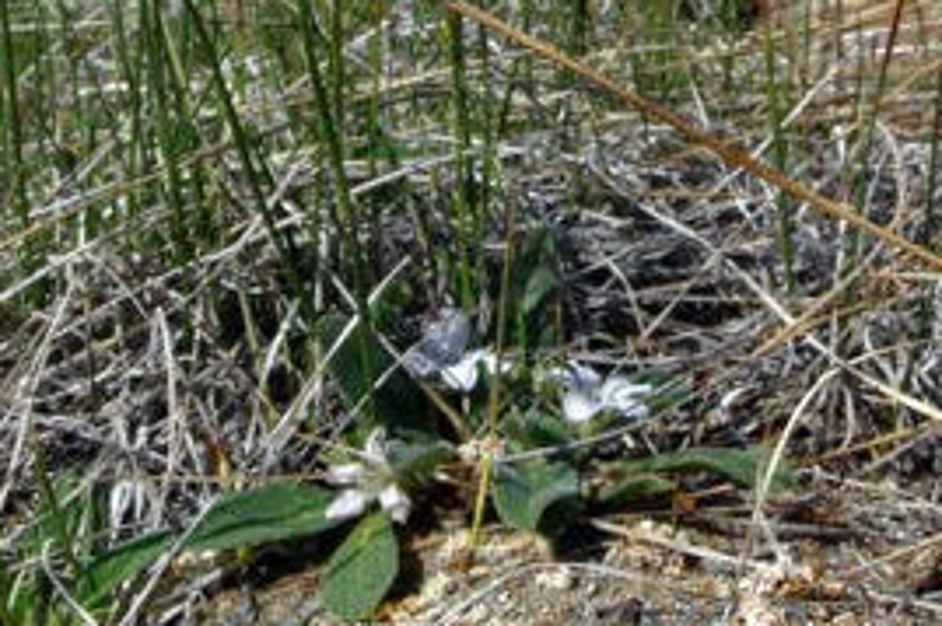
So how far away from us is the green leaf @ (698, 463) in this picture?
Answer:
492mm
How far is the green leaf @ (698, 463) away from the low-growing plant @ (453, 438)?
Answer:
57mm
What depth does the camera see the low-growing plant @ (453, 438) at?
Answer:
514mm
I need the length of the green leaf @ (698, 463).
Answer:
38mm
